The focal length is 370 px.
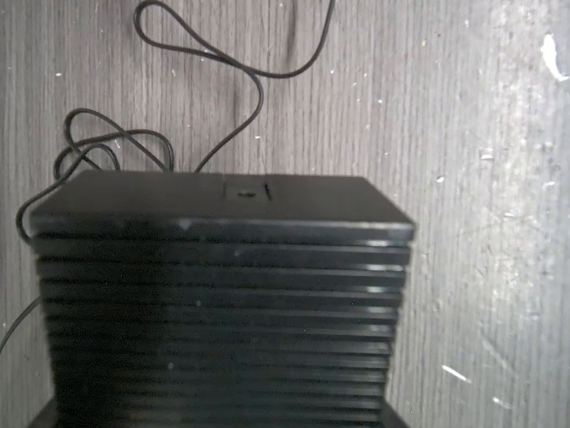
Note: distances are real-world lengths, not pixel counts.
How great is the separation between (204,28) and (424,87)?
3.55 inches

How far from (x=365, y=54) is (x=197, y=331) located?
0.403 ft

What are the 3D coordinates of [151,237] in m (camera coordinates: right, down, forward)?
(-0.023, 0.004, 0.060)

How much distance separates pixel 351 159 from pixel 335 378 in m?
0.095

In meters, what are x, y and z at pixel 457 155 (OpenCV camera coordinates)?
(0.063, -0.021, 0.153)

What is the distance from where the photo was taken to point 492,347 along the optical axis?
159mm

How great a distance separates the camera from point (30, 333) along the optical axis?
0.162 meters

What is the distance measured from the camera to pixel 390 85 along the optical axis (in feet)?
0.494

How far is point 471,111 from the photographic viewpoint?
0.496ft

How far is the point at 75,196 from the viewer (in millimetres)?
63

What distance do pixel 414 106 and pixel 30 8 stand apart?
0.175 m

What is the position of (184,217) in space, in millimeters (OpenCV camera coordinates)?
(-17, 0, 60)

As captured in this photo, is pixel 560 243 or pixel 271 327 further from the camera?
pixel 560 243

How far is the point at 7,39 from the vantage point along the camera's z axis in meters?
0.150

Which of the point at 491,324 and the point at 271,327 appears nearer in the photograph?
the point at 271,327

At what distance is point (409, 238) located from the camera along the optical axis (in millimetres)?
67

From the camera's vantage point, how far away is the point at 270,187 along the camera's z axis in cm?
7.7

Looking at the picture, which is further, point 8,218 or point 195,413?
point 8,218

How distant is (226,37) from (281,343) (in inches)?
4.85

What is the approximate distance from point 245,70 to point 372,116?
2.06 inches

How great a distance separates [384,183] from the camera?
0.505ft
